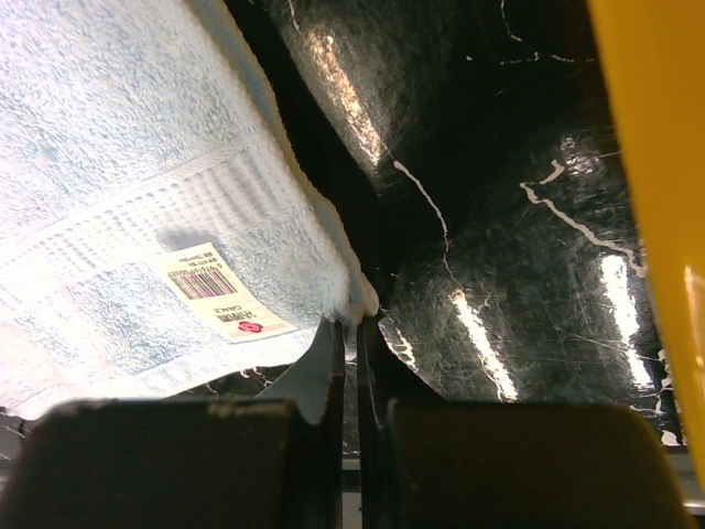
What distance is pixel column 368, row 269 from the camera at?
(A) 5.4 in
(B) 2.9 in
A
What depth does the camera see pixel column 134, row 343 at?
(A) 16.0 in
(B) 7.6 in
B
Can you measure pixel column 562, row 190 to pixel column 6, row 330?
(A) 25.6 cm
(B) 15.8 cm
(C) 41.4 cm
A
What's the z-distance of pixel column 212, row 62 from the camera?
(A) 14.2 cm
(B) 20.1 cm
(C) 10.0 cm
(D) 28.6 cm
C
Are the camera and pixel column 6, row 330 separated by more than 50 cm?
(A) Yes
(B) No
B
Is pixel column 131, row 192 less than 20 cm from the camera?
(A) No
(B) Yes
B
